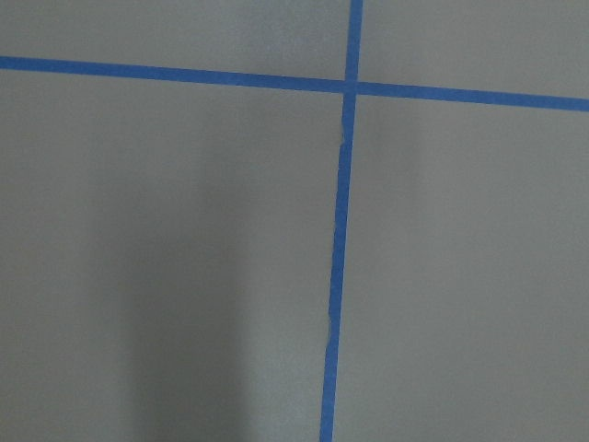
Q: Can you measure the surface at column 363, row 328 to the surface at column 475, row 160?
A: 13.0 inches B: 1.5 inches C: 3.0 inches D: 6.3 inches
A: D
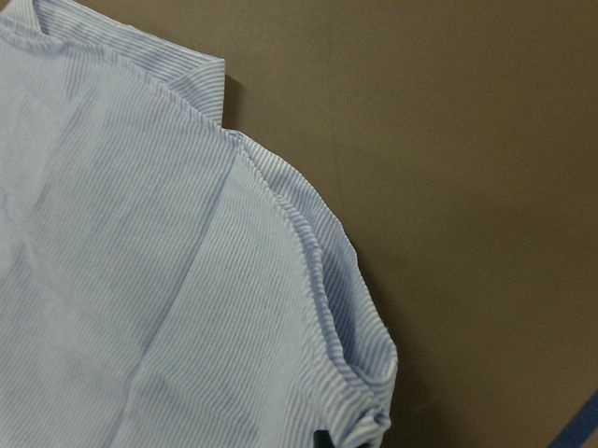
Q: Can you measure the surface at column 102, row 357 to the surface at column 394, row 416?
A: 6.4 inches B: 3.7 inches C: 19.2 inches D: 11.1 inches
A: A
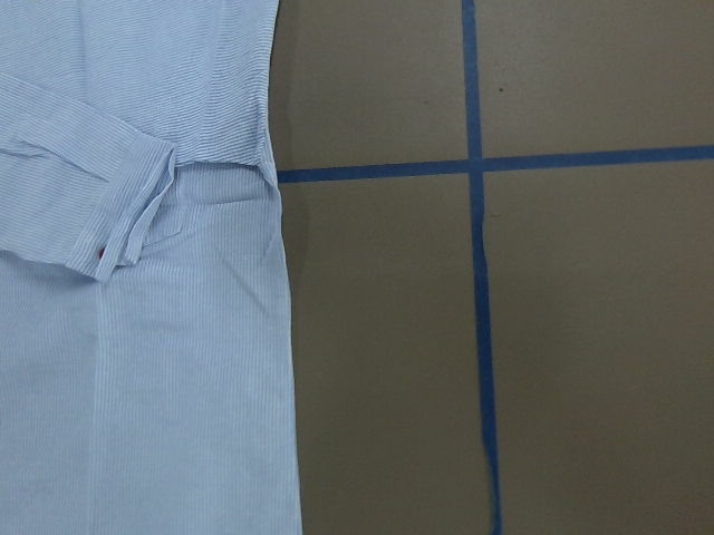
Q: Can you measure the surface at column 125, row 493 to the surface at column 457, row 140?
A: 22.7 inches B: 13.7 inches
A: B
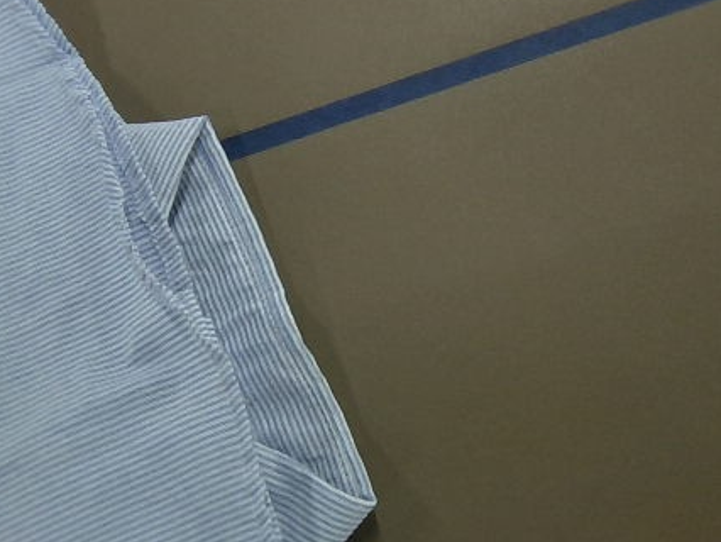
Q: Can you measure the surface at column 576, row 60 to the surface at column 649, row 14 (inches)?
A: 1.3 inches.
